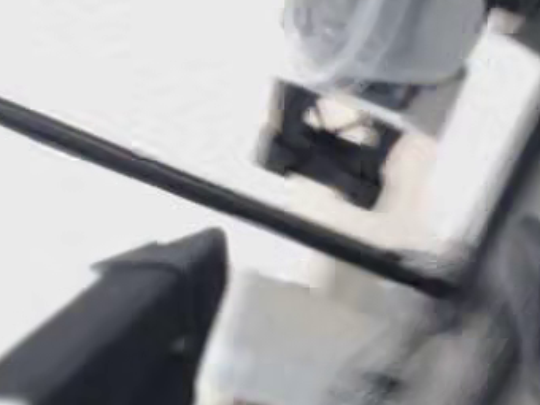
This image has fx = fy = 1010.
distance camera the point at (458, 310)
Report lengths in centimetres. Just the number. 85
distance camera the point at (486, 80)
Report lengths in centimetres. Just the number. 95
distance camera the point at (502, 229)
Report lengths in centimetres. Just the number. 83
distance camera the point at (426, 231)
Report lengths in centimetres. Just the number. 97
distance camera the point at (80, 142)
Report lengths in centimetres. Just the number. 90
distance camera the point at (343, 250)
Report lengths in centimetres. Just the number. 89
